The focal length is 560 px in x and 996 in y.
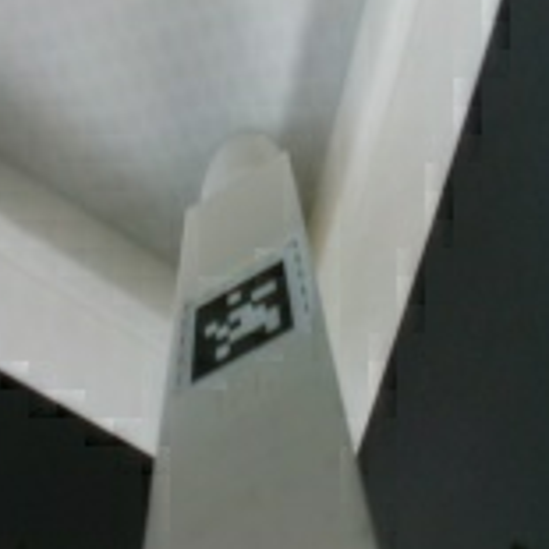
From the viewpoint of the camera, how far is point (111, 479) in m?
0.212

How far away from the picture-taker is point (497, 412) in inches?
8.61

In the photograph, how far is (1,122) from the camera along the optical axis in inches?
7.14

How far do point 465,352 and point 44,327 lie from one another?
0.149 metres

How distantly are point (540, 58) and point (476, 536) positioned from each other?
0.346 ft

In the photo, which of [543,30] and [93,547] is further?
[93,547]

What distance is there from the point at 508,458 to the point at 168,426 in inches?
6.79

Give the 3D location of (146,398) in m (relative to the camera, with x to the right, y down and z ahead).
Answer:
(-0.041, 0.023, 0.178)

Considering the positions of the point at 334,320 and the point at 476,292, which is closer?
the point at 334,320

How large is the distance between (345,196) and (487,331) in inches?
2.99

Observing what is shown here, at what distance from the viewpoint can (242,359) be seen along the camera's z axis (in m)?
0.095

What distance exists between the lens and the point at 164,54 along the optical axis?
18.2cm

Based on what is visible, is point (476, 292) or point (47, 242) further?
point (476, 292)

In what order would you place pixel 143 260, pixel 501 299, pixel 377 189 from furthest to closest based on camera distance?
pixel 501 299 → pixel 143 260 → pixel 377 189

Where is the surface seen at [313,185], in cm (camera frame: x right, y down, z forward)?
(1.3, -1.7, 19.3)

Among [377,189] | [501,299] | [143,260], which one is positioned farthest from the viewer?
[501,299]

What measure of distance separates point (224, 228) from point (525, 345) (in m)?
0.130

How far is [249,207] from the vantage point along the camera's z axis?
0.472 ft

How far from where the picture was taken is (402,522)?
8.87 inches

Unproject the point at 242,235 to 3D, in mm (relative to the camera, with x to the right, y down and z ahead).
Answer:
(-8, -5, 132)

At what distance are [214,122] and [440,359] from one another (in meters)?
0.097

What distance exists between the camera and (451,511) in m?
0.226

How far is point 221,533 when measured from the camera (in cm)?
7.0
